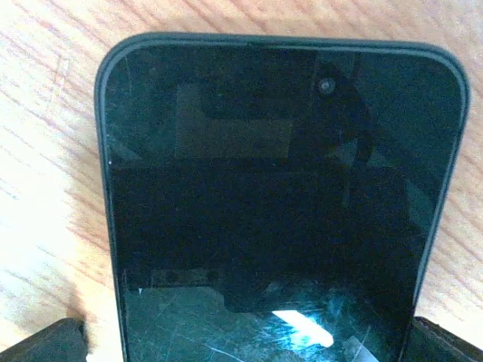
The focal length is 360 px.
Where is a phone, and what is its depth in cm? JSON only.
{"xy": [276, 168], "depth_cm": 7.2}
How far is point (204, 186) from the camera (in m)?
0.073
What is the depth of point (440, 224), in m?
0.086
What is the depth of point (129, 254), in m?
0.079
